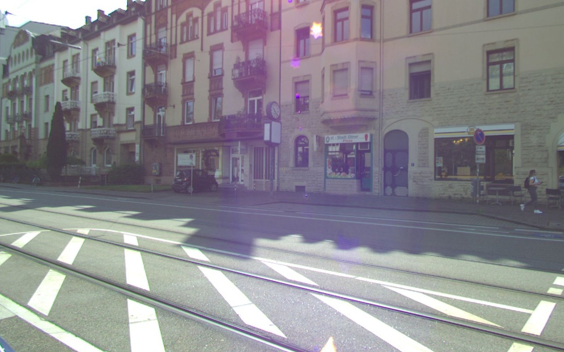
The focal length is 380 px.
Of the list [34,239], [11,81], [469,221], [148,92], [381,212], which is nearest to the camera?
[34,239]

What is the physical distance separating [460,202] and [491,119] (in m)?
4.07

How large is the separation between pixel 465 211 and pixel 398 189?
581cm

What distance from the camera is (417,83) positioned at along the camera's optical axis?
888 inches

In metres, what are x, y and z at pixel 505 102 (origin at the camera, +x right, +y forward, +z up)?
(10.31, 16.81, 3.30)

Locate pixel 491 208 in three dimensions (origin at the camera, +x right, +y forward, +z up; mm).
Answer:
(8799, 15566, -1320)

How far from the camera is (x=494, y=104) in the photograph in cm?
1714

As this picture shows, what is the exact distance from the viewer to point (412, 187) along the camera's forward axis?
64.3 ft

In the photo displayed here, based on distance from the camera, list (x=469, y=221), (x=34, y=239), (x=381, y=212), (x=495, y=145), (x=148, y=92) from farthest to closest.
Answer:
1. (x=148, y=92)
2. (x=495, y=145)
3. (x=381, y=212)
4. (x=469, y=221)
5. (x=34, y=239)

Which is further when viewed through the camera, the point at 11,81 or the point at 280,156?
the point at 11,81

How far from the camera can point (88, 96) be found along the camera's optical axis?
42778mm

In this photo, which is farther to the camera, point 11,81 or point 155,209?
point 11,81

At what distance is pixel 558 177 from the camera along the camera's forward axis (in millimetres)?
15649

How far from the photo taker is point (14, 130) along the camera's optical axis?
5301 cm

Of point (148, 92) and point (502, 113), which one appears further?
point (148, 92)

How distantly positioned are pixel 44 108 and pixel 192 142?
32164mm

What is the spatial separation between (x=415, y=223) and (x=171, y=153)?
982 inches

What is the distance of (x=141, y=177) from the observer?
35.4 m

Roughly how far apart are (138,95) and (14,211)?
2376 centimetres

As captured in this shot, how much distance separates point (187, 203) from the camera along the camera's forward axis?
818 inches

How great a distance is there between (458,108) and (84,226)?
1659cm

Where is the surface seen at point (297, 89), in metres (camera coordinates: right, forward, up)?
(1.05, 24.62, 5.56)

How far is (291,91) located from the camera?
2472cm
